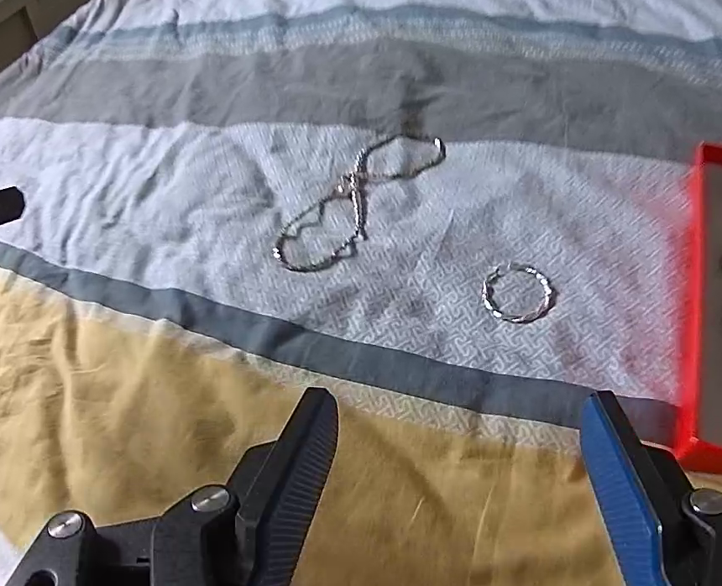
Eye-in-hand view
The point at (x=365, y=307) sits 29 centimetres from the camera.
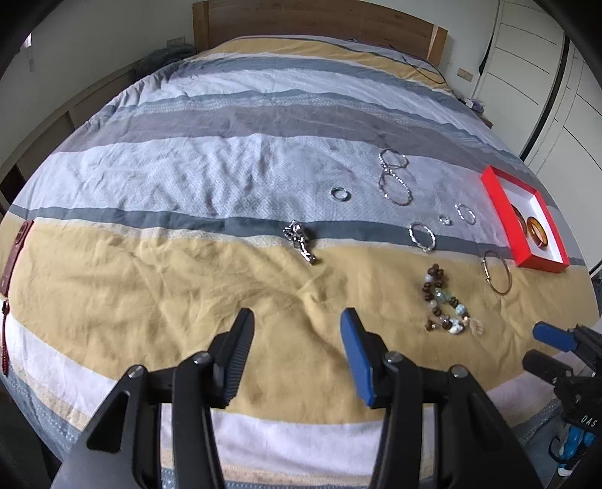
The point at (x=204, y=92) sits 49 centimetres from the camera.
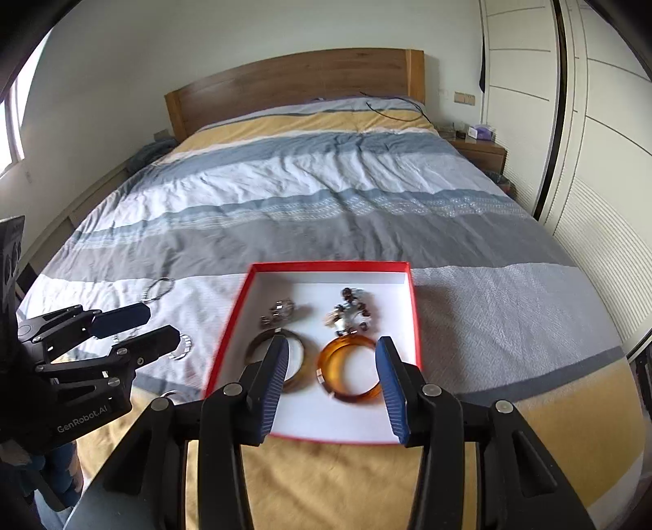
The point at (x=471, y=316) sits 27 centimetres from the camera.
